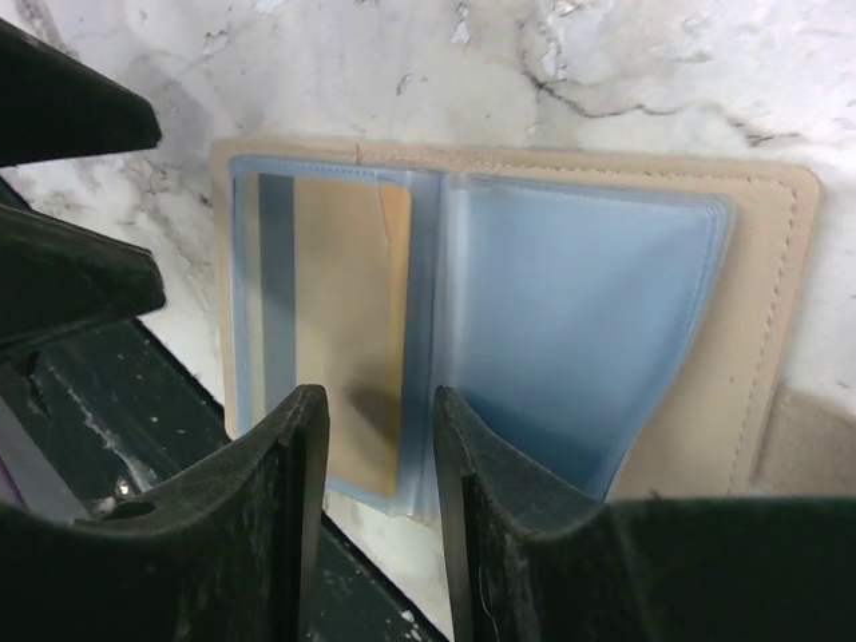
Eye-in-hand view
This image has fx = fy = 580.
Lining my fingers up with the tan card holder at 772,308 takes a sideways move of 3.0 in right.
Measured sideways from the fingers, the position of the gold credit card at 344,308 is 0.4 in left.
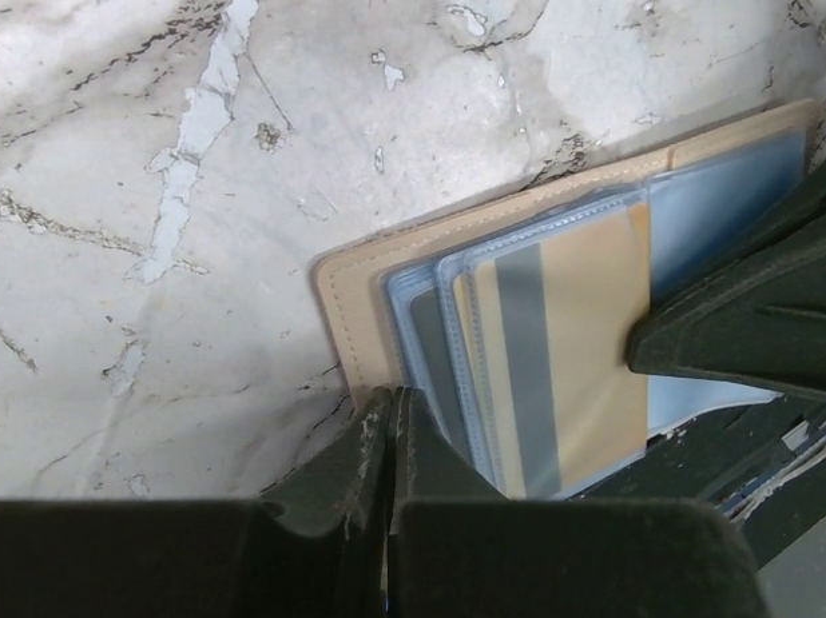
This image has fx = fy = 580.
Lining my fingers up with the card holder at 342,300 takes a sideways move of 0.5 in left.
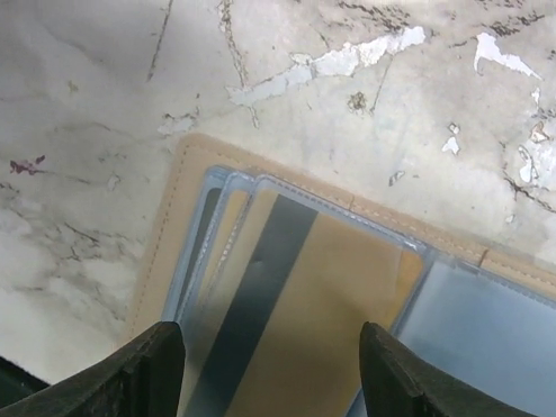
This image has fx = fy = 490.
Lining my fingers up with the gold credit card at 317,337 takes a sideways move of 0.6 in right.
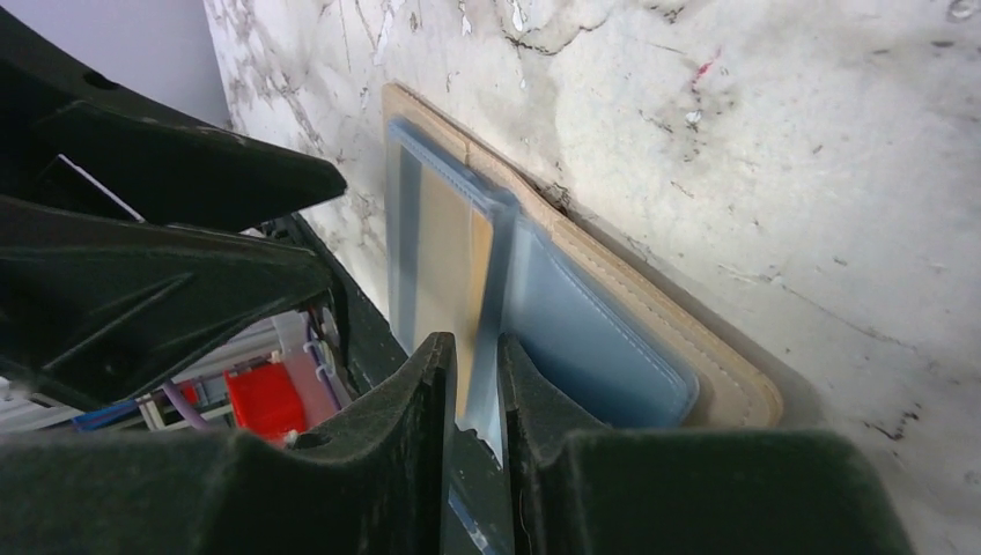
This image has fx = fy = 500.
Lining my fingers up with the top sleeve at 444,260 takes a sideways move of 0.4 in left.
